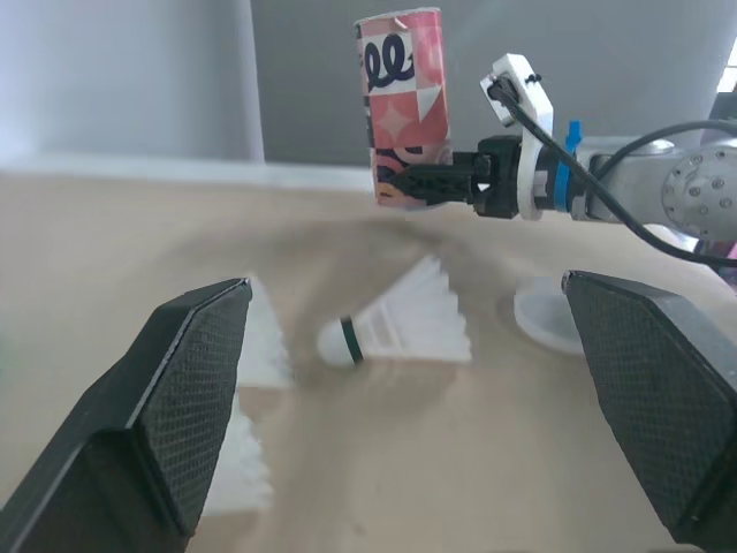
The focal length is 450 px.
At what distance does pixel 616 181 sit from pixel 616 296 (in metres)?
0.26

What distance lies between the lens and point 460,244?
1.383 feet

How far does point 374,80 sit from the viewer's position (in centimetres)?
35.9

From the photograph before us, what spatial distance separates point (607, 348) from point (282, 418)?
0.18 metres

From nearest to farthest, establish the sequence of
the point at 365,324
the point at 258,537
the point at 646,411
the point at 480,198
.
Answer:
the point at 646,411 → the point at 258,537 → the point at 365,324 → the point at 480,198

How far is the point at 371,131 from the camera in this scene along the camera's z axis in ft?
1.25

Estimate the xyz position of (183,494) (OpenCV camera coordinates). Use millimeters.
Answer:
(-27, 32, 66)

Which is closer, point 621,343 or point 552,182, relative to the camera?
point 621,343

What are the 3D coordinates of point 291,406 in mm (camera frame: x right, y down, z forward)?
(-41, 67, 236)

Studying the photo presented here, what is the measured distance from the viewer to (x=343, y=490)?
196 millimetres

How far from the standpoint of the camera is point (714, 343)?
6.4cm

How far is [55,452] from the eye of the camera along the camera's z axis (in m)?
0.05

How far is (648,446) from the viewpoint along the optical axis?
0.231ft

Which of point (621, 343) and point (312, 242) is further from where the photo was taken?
point (312, 242)

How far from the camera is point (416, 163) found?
1.224 feet

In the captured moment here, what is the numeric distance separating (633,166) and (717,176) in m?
0.05

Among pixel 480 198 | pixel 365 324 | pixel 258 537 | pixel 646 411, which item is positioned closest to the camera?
pixel 646 411

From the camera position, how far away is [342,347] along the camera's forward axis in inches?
10.03

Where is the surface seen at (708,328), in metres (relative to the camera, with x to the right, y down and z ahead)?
(0.051, 0.008, 0.067)

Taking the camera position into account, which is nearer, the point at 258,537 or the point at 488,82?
the point at 258,537

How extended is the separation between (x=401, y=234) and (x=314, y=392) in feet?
0.74

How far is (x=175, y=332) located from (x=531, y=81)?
336 millimetres

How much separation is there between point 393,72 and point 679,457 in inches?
13.50
